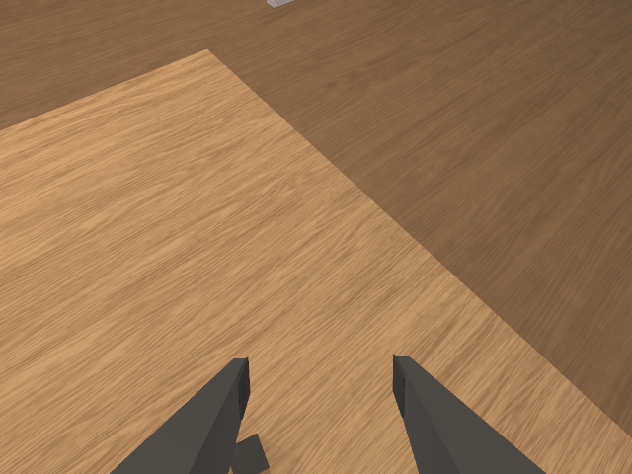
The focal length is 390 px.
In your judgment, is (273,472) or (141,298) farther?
(141,298)

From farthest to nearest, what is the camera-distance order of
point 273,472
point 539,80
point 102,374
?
point 539,80 → point 102,374 → point 273,472

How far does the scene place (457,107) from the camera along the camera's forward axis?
5.488 ft

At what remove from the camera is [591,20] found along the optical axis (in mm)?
2192

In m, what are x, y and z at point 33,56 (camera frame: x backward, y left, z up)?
(-1.513, 1.097, 0.699)

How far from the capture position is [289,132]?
59.7cm

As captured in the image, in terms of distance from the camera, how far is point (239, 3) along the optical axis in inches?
73.19

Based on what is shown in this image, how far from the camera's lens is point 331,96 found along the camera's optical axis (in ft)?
5.28

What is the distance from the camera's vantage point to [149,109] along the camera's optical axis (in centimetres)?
58.7

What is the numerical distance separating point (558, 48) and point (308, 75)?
4.430ft

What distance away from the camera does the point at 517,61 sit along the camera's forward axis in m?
1.90

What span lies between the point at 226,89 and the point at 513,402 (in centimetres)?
59.0

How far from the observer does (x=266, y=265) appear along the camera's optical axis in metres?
0.48

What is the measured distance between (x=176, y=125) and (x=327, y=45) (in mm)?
1416

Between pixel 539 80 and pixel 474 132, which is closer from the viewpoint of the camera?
pixel 474 132

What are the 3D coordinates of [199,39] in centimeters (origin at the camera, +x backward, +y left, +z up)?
(-168.7, 50.2, 85.2)

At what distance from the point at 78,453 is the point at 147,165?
34.5cm

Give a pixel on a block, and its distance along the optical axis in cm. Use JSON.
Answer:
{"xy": [249, 456], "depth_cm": 35.0}
